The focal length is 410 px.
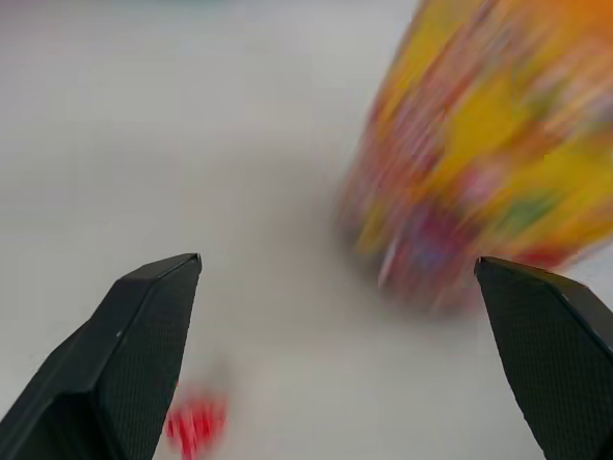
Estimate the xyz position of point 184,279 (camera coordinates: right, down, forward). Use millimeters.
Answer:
(-26, 11, 89)

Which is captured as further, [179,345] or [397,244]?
[397,244]

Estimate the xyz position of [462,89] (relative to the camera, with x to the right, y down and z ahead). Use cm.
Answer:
(5.4, -4.9, 14.3)

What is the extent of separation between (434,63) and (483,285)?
0.293 ft

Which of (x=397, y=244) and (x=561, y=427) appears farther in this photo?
(x=397, y=244)

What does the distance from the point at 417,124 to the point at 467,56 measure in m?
0.034

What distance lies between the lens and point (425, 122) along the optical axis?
162mm

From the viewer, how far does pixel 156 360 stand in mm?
73

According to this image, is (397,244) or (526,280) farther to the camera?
(397,244)

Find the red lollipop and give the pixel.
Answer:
(194, 424)

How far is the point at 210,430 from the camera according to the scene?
6.81 inches

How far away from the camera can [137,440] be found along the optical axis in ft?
0.217

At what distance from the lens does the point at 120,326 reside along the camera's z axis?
0.209 ft

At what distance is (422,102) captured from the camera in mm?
161

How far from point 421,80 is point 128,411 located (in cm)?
14.8

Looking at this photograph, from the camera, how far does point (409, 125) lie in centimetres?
17.1

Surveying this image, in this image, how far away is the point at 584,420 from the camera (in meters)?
0.063
